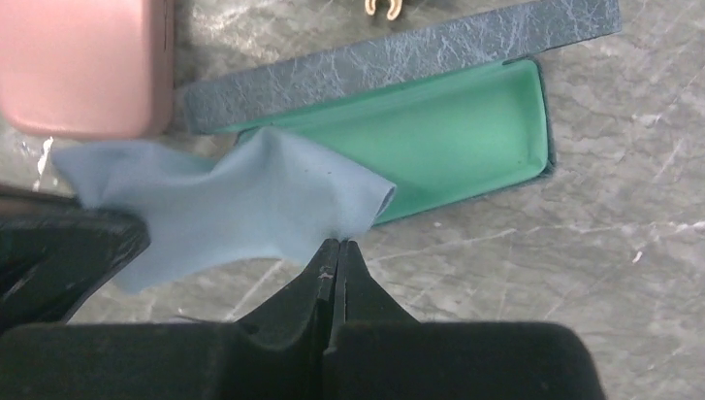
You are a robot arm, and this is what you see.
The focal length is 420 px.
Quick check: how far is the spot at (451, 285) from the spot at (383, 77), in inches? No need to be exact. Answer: It comes to 6 in.
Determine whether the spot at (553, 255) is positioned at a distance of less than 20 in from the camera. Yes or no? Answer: Yes
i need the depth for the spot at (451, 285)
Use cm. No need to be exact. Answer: Maybe 25 cm.
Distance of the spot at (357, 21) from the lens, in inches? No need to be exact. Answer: I'd say 9 in.
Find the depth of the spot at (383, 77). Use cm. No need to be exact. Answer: Maybe 14 cm.
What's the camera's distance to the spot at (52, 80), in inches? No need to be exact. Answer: Approximately 7 in.
